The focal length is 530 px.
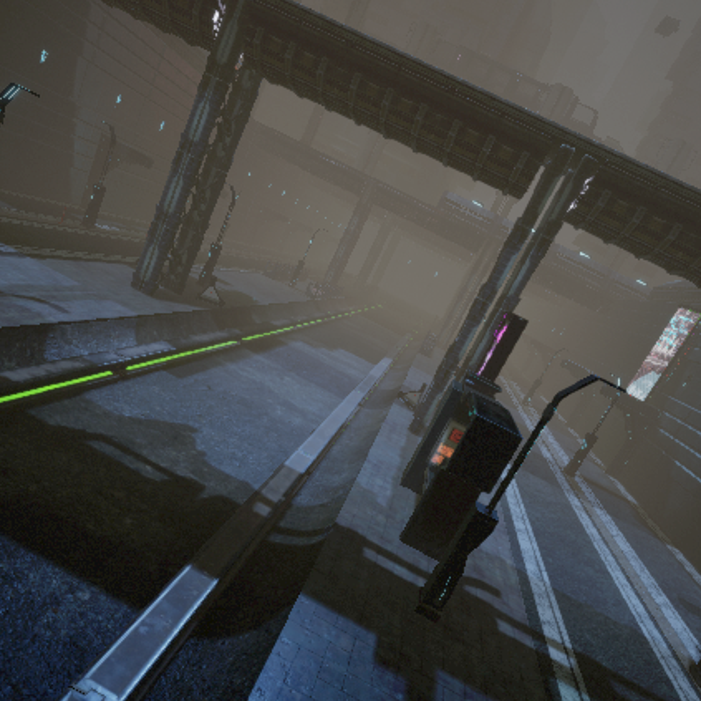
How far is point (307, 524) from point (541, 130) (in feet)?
52.3

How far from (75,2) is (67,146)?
750 centimetres

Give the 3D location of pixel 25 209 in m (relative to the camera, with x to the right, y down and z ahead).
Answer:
(-16.84, -7.14, 28.33)

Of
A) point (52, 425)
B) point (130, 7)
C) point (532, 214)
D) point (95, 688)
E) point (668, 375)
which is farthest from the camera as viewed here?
point (668, 375)

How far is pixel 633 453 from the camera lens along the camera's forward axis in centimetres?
3207

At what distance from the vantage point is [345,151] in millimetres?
81135

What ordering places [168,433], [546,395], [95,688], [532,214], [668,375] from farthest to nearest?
[546,395] > [668,375] > [532,214] > [168,433] > [95,688]

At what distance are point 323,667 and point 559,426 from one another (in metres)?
38.9

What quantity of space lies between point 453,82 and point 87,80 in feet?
80.4

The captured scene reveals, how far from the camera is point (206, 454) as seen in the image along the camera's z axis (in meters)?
14.7

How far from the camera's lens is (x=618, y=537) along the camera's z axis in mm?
21114

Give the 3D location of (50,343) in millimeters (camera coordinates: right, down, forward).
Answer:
(-8760, -119, 15569)

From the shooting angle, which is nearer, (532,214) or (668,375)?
(532,214)

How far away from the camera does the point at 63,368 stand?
46.3 feet

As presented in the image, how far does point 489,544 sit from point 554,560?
264 centimetres

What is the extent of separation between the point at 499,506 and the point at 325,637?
11.4m

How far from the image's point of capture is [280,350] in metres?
29.5

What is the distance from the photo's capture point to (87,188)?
119 ft

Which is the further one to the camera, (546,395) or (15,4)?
(546,395)

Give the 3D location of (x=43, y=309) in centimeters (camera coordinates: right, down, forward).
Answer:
(-940, -119, 1645)

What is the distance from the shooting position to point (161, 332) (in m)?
21.5

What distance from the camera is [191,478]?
43.3 ft
